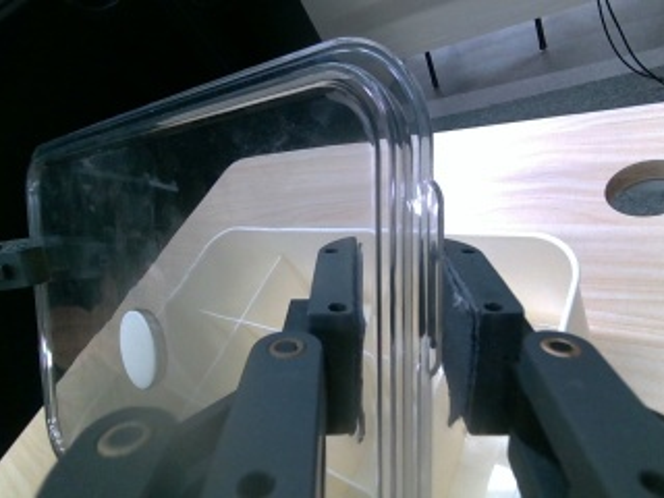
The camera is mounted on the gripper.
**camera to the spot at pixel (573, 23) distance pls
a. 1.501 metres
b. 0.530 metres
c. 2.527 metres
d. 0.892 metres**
a.

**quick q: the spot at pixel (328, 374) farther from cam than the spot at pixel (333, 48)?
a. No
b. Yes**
a.

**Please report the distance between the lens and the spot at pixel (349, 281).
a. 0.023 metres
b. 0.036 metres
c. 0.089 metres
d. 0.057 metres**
c.

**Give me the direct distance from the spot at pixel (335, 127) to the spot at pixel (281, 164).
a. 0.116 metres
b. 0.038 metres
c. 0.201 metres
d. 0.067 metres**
b.

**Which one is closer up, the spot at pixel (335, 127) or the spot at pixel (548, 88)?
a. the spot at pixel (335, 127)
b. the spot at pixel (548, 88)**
a.

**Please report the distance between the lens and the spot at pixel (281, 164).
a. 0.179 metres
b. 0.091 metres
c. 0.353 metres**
a.

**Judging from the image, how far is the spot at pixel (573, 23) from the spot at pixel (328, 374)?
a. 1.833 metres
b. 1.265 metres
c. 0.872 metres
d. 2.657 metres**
a.

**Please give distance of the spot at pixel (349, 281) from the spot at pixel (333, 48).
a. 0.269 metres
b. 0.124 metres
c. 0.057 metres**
c.

